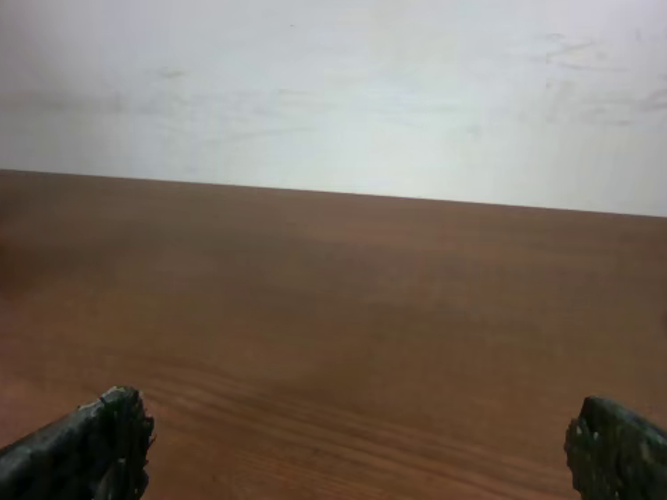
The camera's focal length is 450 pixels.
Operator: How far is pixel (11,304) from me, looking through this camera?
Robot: around 48.0 cm
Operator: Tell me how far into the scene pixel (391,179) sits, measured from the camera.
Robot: around 63.6 cm
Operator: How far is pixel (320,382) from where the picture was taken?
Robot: around 34.1 cm
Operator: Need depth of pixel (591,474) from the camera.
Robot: around 8.5 cm
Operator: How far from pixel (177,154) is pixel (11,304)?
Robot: around 35.3 cm
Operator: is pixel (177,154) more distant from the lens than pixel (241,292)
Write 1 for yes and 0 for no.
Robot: 1
